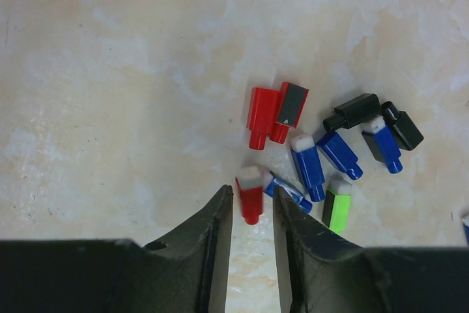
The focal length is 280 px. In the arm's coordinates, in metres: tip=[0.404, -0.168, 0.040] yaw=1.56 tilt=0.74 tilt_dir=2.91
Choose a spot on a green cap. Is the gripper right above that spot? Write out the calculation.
Green cap: pixel (337, 207)
Spot straight below the gripper: (247, 187)
Gap right in the image ≈ 0.055 m
Gap up in the image ≈ -0.014 m
Image right, in the arm's axes = (cos(yaw), sin(yaw)) = (cos(1.56), sin(1.56)) = (0.011, 1.000)
Image up, in the arm's axes = (-sin(yaw), cos(yaw)) = (-1.000, 0.011)
Move = gap right × image right + gap up × image up = 0.055 × (0.011, 1.000) + (-0.014) × (-1.000, 0.011) = (0.015, 0.055) m
New position = tip + move = (0.404, -0.168) + (0.015, 0.055) = (0.419, -0.113) m
Length of the move = √(0.015² + 0.055²) = 0.057 m
Lined up (within 0.02 m)? 0.057 ≥ 0.02, so no
